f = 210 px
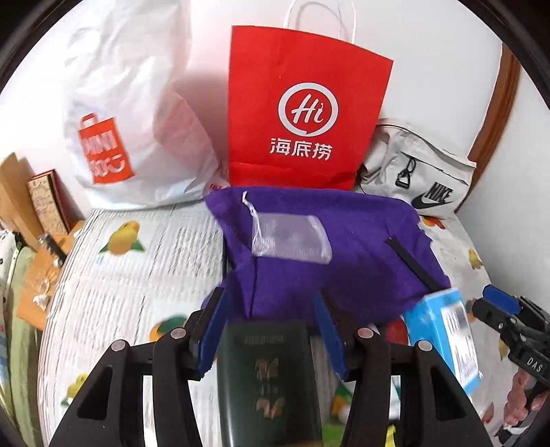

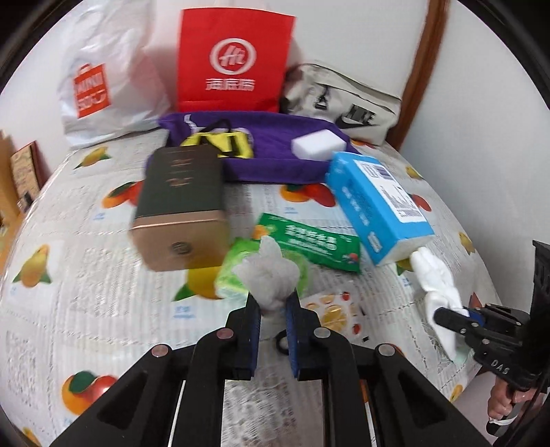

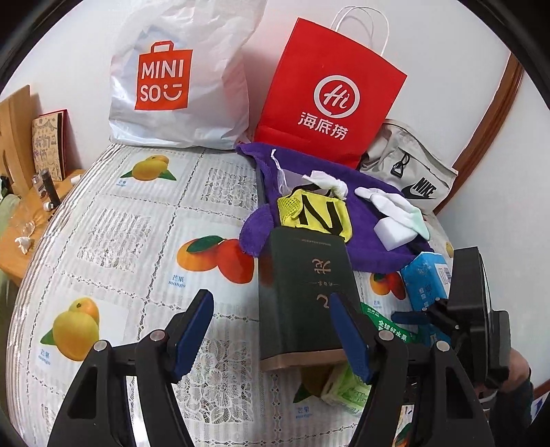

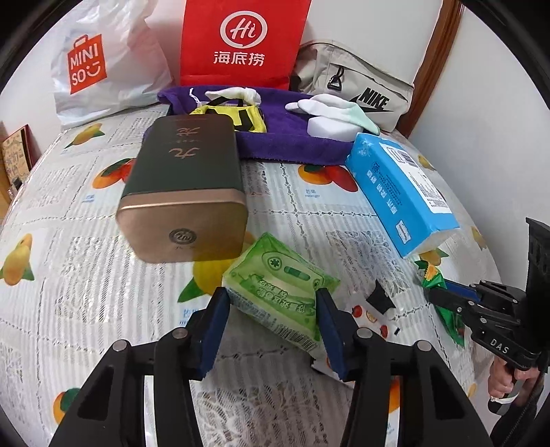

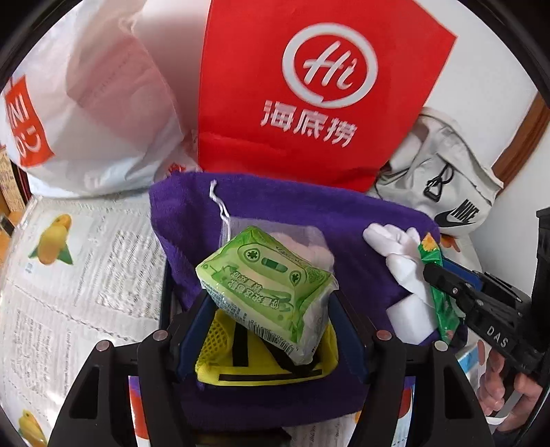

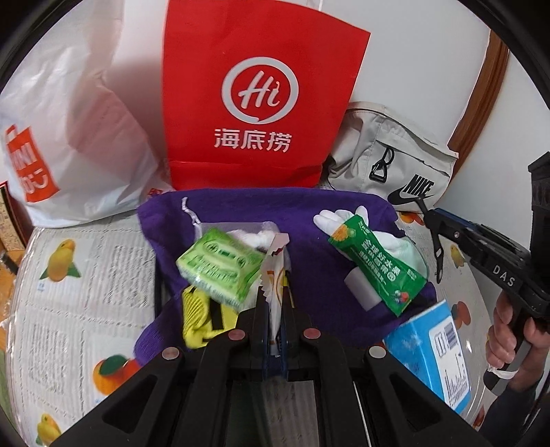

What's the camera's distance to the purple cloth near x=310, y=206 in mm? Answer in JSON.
{"answer_mm": 299}
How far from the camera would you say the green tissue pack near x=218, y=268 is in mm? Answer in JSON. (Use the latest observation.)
{"answer_mm": 161}
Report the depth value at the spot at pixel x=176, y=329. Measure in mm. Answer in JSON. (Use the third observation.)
{"answer_mm": 79}
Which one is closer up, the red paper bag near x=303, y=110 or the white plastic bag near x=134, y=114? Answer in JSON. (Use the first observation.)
{"answer": "white plastic bag"}
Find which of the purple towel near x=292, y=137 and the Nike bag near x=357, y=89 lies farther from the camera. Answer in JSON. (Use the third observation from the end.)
{"answer": "Nike bag"}
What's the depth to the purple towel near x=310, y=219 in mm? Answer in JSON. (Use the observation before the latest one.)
{"answer_mm": 224}
